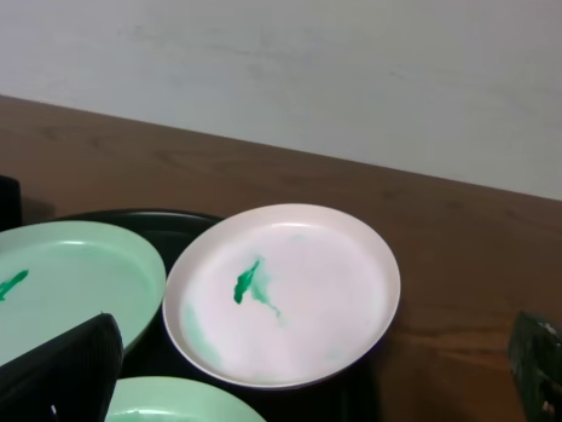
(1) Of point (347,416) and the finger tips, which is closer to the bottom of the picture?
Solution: Point (347,416) is nearer the bottom of the picture than the finger tips.
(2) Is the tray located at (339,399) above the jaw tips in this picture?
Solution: No.
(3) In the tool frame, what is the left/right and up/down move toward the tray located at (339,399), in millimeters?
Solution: The gripper should go 21 mm right and 155 mm down.
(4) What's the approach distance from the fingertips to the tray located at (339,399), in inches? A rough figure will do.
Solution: The tray located at (339,399): 4 in.
